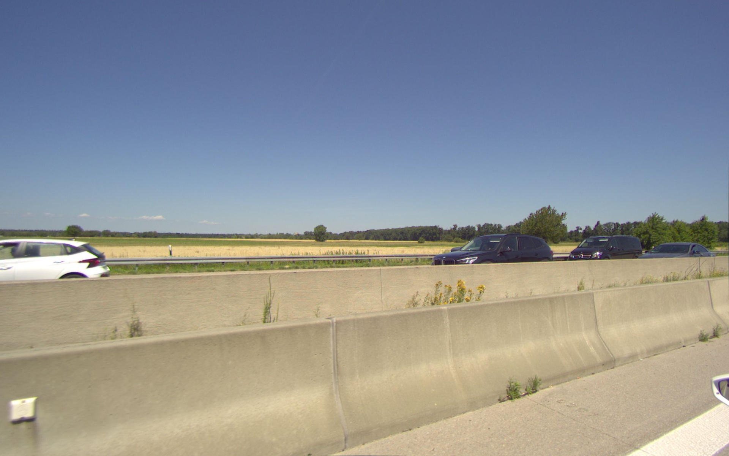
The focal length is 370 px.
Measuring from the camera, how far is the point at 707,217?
63.1m

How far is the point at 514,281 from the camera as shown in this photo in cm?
715

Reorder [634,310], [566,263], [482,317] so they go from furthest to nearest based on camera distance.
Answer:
[566,263]
[634,310]
[482,317]

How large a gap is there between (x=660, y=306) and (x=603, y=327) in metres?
1.64

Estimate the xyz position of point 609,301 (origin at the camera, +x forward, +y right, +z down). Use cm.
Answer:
(480, 312, 88)

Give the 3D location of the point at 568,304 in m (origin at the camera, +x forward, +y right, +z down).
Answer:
(4.32, 2.33, 0.82)

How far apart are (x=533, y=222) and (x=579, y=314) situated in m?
68.5

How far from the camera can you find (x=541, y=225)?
66.2m

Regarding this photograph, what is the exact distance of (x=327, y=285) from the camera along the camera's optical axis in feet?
16.9

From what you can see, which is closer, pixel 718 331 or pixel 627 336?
pixel 627 336

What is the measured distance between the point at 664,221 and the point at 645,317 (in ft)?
231

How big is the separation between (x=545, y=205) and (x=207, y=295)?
243 feet

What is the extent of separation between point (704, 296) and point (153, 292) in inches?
330

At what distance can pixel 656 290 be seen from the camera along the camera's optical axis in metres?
5.46

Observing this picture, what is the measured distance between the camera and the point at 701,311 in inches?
237

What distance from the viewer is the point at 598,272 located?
28.6 feet

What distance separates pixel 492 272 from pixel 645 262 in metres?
5.91

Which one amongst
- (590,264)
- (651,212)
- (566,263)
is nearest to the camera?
(566,263)

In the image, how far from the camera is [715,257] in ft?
40.7

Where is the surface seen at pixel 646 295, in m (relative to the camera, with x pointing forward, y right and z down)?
(5.33, 3.98, 0.89)

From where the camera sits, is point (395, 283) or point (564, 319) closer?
point (564, 319)

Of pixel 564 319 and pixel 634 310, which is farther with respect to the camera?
pixel 634 310

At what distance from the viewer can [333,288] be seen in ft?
17.1
